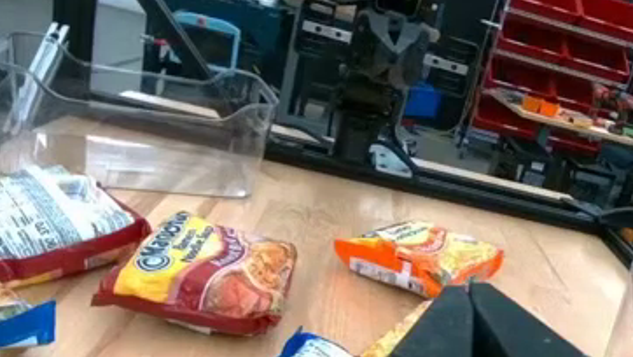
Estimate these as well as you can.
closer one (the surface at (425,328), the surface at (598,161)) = surface at (425,328)
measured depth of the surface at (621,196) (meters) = 2.79
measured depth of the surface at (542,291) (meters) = 0.54
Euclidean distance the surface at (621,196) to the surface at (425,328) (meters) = 3.15
